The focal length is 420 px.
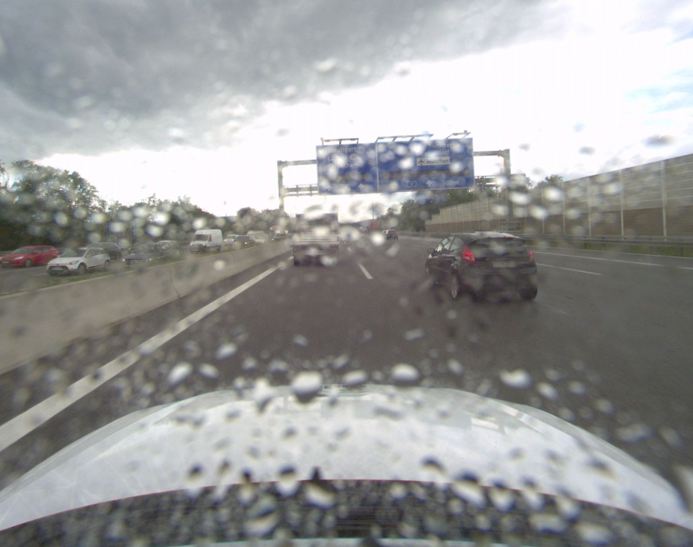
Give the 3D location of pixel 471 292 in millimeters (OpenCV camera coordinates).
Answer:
(2106, 297, 7263)

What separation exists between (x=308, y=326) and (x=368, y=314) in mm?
1398

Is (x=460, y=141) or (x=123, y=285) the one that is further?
(x=460, y=141)

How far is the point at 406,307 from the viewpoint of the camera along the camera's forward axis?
330 inches

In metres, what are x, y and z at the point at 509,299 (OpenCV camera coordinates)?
(2.70, 0.41, 7.20)

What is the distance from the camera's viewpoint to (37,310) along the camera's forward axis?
5.26 meters

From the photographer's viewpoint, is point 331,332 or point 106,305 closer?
point 331,332

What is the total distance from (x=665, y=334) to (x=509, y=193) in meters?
43.9

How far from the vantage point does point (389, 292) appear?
10301mm

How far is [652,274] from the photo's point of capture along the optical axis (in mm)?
13659

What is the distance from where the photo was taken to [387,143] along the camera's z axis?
1744 inches

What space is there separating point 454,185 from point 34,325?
144 ft

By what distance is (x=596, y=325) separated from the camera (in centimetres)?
675

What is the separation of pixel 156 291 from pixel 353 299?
13.9 ft

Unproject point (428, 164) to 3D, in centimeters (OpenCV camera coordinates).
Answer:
(883, -1176, 4472)

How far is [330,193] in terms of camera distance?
1766 inches

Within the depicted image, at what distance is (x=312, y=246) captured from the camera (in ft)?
51.1

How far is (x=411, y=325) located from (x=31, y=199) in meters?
81.6

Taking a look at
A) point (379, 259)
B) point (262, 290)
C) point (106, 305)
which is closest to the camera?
point (106, 305)

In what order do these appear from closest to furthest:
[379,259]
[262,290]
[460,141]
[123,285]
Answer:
[123,285]
[262,290]
[379,259]
[460,141]

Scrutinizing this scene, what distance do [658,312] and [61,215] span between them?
284 ft

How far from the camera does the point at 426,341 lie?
595 centimetres
